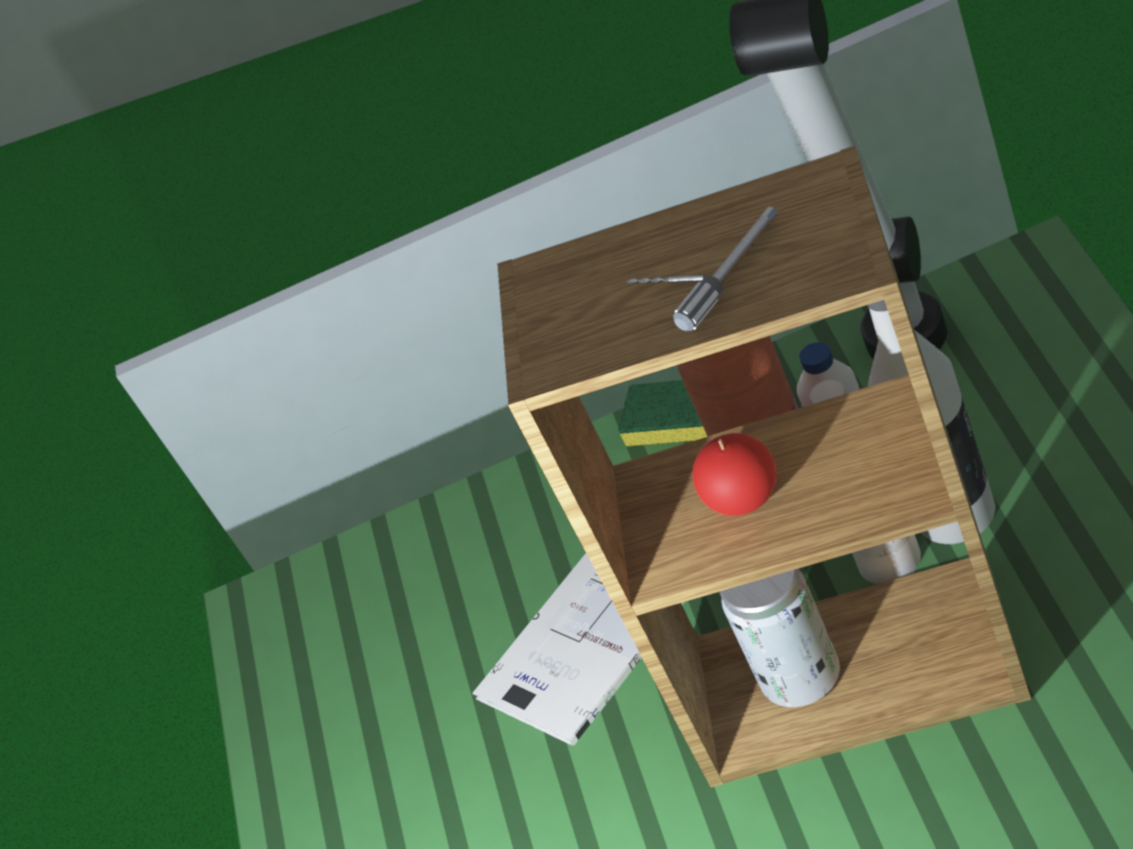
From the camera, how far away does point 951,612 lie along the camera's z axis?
1.831 metres

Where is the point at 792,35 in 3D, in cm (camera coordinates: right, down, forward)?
(19.0, -32.7, 171.5)

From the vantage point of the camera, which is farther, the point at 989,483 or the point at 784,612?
the point at 989,483

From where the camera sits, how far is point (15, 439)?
3.766m

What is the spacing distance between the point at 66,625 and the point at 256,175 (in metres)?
1.127

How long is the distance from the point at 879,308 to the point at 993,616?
274 mm

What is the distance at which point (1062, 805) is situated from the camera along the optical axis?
167.3 cm

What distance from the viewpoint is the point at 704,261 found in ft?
4.944

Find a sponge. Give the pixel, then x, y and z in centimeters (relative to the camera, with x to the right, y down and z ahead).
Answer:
(659,414), at (9.6, -1.0, 211.6)

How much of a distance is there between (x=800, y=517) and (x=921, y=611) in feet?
0.864

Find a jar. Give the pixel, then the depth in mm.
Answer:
(783, 638), 1745 mm

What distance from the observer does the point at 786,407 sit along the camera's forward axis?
1.858m

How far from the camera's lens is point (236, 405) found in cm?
235.5

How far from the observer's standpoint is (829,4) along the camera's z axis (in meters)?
3.817

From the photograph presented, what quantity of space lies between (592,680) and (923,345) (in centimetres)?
44.9

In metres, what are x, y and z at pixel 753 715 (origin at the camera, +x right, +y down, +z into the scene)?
(0.168, 0.261, 1.829)

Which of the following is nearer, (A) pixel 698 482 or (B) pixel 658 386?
(A) pixel 698 482

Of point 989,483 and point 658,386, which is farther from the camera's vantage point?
point 658,386

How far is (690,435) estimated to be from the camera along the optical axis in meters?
2.103
